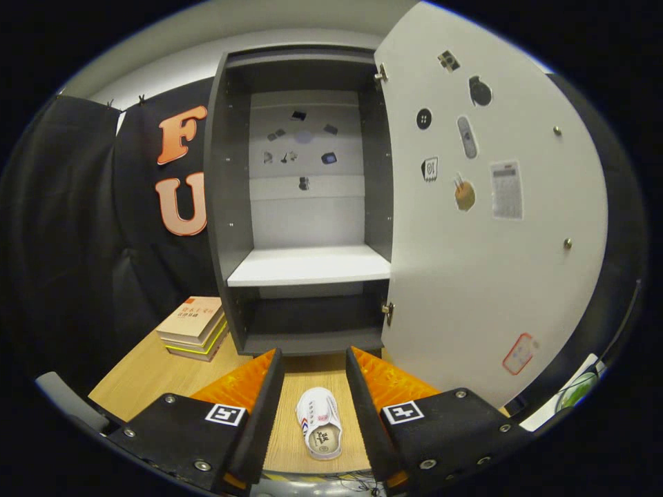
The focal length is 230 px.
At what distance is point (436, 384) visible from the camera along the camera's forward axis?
0.243 metres

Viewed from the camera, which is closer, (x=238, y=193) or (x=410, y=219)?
(x=410, y=219)

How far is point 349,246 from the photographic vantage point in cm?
64.0

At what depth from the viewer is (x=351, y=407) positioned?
13.97 inches

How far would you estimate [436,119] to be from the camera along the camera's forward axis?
0.215 metres

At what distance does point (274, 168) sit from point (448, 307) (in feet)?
1.953

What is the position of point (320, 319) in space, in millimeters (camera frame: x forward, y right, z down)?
(549, -26, 206)

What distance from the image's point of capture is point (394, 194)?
37.5 centimetres

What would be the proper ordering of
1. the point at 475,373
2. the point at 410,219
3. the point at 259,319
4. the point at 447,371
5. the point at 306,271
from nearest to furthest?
the point at 475,373
the point at 447,371
the point at 410,219
the point at 306,271
the point at 259,319

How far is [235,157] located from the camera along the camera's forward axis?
460mm

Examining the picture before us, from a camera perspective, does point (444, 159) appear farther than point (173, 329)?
No

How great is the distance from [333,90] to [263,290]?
2.561ft

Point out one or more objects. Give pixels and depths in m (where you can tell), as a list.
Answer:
- cabinet (227, 206): 0.425 m
- white shoe (320, 431)

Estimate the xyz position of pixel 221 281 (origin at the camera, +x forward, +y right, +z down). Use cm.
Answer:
(37.3, -20.0, 6.9)

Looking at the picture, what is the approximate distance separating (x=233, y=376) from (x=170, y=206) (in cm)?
96.3

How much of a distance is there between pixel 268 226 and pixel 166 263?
62.1 centimetres

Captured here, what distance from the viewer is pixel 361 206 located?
670 millimetres

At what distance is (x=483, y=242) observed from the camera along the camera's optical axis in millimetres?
185
